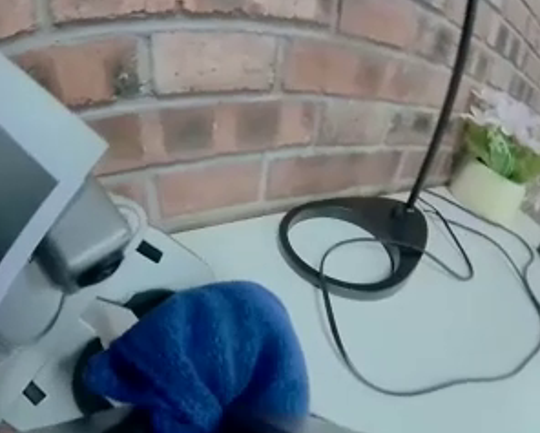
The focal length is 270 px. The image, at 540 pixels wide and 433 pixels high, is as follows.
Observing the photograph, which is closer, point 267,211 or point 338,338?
point 338,338

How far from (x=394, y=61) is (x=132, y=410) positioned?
0.395m

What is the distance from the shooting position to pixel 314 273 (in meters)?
0.250

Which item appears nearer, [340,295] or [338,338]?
[338,338]

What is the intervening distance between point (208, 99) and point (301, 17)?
11.3 cm

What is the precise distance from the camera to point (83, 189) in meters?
0.063

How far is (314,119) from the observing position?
0.985 feet

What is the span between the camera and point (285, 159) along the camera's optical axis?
31.0cm

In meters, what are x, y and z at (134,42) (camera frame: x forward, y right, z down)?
(0.175, -0.092, -0.133)

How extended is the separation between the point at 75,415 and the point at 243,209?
265mm

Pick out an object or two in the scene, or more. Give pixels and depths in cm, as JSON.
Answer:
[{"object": "cloth", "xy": [205, 355], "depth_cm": 9.1}]

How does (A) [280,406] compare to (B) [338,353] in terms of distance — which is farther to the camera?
(B) [338,353]

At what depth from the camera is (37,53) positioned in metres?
0.140

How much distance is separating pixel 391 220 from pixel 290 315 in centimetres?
19.1

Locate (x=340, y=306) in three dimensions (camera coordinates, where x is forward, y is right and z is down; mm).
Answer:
(236, 63, 76)

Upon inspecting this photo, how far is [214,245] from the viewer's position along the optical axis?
0.275 meters

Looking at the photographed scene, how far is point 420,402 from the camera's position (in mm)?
169

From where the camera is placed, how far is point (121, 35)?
0.550 feet
